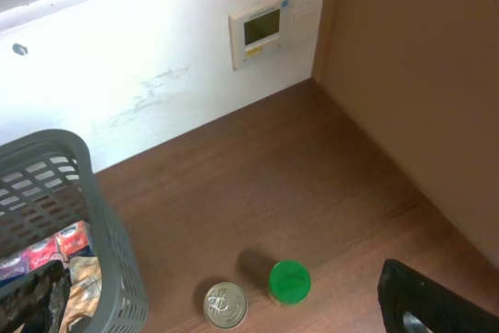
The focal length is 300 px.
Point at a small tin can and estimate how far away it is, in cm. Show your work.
Position in the image: (225, 301)
Opposite edges: (203, 305), (247, 305)
Size in pixels = 247 - 203 = 44 px
Physical size ≈ 7.5 cm
Depth = focal length × physical size / size in pixels = 300 × 7.5 / 44 = 51.1 cm
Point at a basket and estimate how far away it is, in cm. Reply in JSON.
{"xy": [18, 192], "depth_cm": 46.5}
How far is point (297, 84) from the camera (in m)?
0.807
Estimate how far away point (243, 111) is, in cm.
77.5
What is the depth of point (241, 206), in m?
0.639
